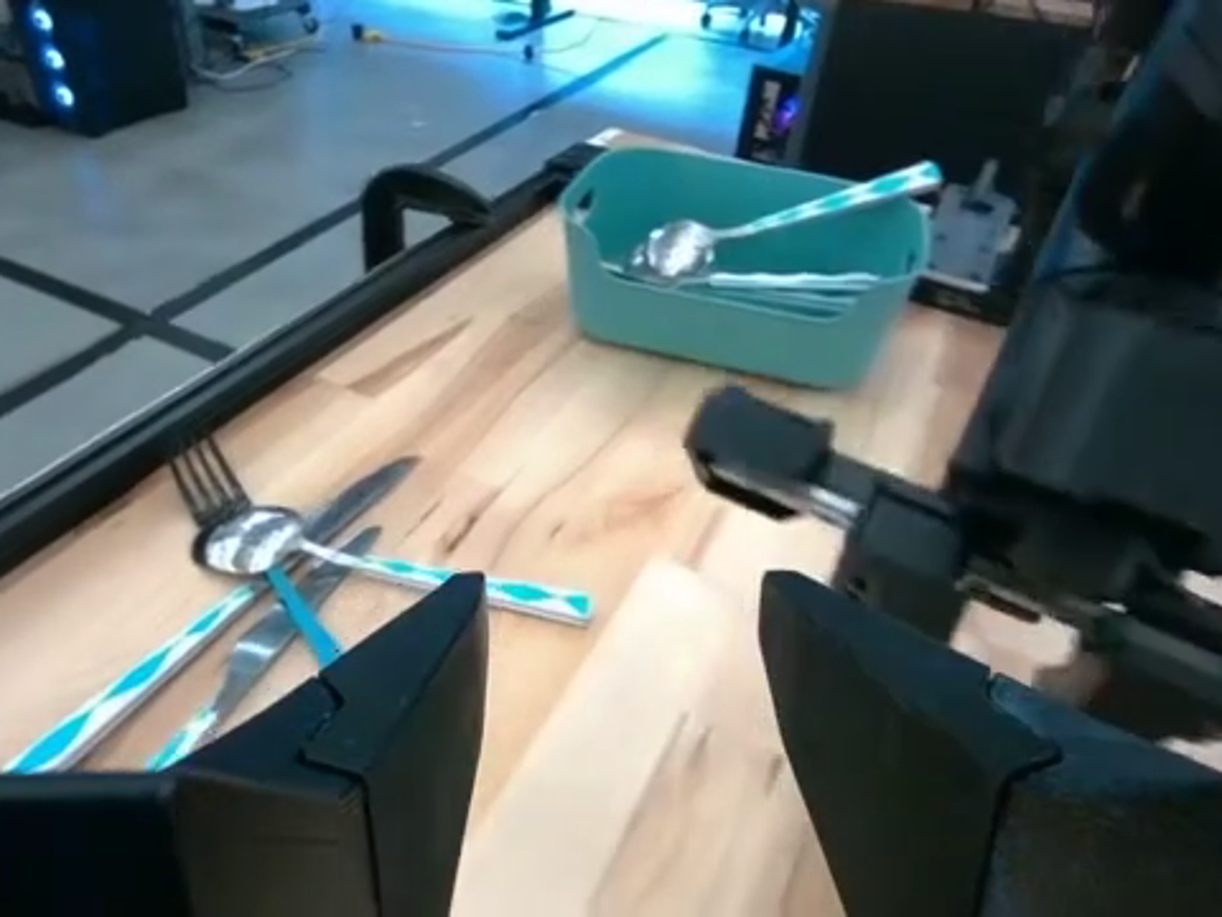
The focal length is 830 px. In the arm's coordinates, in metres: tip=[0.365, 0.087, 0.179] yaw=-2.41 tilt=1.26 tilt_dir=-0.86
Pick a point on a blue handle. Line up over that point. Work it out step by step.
Blue handle: at (301, 612)
Where the gripper would land: below the picture
Offset right in the picture: about -0.097 m
Offset up in the picture: about 0.148 m
Picture right, in the arm's axes = (cos(yaw), sin(yaw)) = (cos(-2.41), sin(-2.41)) = (-0.744, -0.668)
Picture up, in the arm's axes = (-sin(yaw), cos(yaw)) = (0.668, -0.744)
Move = offset right * picture right + offset up * picture up = -0.097 * (-0.744, -0.668) + 0.148 * (0.668, -0.744) = (0.171, -0.045) m
New position = tip + move = (0.365, 0.087) + (0.171, -0.045) = (0.536, 0.042) m
Distance to move = sqrt(0.171^2 + (-0.045)^2) = 0.177 m
Lined up before the move (within 0.02 m)? 0.177 >= 0.02, so no
